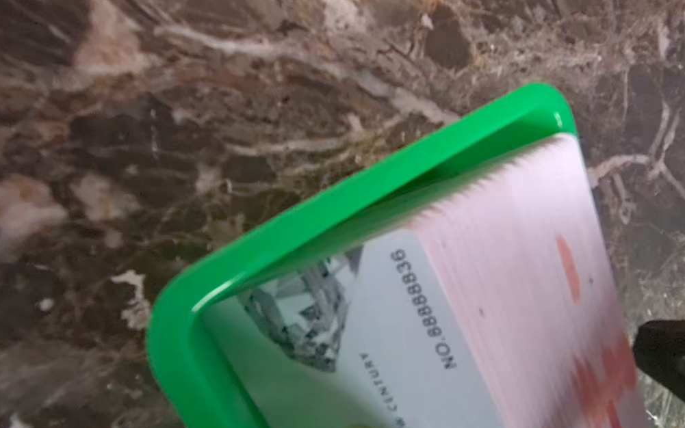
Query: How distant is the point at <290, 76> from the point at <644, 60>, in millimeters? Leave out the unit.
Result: 149
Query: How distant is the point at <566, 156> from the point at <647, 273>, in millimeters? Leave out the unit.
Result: 122
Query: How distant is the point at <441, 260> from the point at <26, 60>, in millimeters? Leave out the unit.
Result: 84
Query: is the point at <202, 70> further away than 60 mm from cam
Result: yes
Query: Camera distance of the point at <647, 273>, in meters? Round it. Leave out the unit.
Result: 0.18
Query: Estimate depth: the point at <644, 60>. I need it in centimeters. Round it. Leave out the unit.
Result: 18
